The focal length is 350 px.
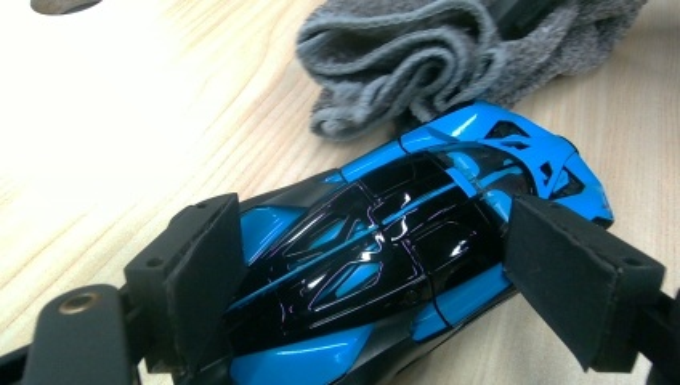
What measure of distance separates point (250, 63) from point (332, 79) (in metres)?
0.077

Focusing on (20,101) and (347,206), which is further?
(20,101)

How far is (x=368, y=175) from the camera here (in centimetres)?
11.5

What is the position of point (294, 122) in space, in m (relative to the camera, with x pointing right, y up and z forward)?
(-0.022, 0.034, 0.167)

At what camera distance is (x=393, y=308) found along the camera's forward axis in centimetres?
9.3

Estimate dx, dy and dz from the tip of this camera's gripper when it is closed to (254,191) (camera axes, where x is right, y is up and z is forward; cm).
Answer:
(-4.6, 0.8, 3.2)

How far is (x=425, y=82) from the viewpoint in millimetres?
135

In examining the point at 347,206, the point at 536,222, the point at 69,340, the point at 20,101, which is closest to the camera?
the point at 69,340

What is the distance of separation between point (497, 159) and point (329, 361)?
0.087m

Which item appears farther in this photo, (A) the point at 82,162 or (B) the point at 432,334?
(A) the point at 82,162

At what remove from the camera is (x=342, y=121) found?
0.136 meters

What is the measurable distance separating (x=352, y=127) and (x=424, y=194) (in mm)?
48

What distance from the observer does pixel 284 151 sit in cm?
15.8

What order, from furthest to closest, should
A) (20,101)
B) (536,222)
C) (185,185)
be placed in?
(20,101)
(185,185)
(536,222)

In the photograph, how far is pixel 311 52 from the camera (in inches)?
5.20

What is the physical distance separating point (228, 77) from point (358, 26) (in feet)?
0.292

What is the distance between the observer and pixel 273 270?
0.287 ft

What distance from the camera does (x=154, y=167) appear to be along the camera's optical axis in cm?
15.3

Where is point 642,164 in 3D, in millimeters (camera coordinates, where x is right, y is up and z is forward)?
(133, 12, 152)

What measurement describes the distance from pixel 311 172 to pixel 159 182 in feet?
0.215

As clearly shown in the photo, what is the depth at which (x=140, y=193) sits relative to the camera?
5.75 inches

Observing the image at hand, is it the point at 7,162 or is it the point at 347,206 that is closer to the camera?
the point at 347,206

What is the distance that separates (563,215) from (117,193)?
0.160 metres

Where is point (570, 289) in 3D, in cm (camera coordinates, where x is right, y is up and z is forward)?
(4.6, -1.9, 6.9)

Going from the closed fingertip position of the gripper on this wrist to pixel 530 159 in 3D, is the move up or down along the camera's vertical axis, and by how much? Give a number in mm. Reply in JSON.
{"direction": "up", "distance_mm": 19}

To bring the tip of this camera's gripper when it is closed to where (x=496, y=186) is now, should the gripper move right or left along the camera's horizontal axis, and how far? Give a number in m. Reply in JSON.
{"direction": "right", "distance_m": 0.042}

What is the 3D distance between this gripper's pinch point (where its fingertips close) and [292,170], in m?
0.052
